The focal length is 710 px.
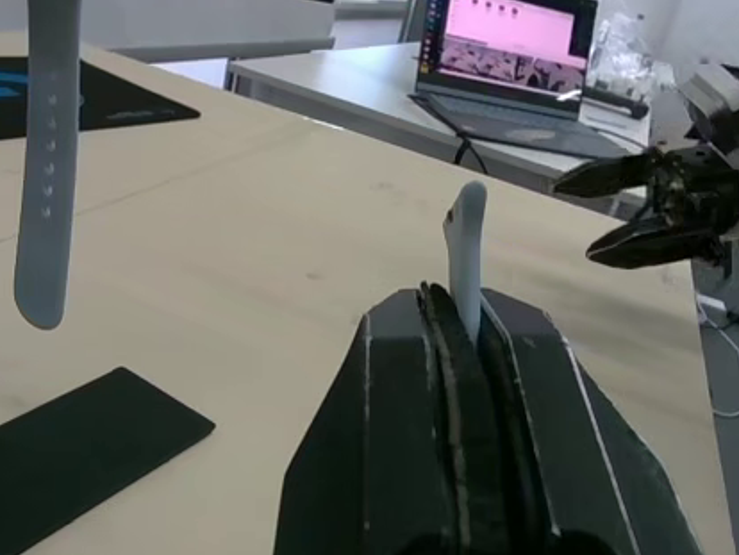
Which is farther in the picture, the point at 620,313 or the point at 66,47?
the point at 620,313

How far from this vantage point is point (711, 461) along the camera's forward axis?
346mm

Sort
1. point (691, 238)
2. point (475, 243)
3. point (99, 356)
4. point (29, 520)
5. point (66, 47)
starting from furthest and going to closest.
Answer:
point (691, 238) → point (99, 356) → point (29, 520) → point (66, 47) → point (475, 243)

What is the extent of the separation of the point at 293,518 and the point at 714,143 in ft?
1.401

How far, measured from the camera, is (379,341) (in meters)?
0.074

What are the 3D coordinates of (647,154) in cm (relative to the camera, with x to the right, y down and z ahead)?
(17.9, -8.0, 44.6)

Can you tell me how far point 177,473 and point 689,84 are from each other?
36.9 cm

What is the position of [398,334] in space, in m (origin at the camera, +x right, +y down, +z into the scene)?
(0.003, 0.006, 0.075)

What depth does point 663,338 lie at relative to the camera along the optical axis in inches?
17.26

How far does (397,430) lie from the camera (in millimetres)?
63

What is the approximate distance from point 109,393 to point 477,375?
24.4cm

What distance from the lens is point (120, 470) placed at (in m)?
0.250

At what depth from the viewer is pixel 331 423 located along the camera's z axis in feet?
0.223

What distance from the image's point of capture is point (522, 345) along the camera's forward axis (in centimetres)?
7.3

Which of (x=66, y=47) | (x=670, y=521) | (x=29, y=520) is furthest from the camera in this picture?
(x=29, y=520)

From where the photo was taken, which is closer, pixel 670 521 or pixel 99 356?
pixel 670 521

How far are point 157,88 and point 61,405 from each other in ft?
1.737

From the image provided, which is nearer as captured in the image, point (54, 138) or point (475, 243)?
point (475, 243)

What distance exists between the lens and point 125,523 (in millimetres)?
233

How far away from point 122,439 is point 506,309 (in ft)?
0.720

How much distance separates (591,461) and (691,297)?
50.9 centimetres

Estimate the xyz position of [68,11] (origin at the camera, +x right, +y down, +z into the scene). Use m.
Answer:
(-0.073, -0.065, 0.170)

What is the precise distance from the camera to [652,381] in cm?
39.2
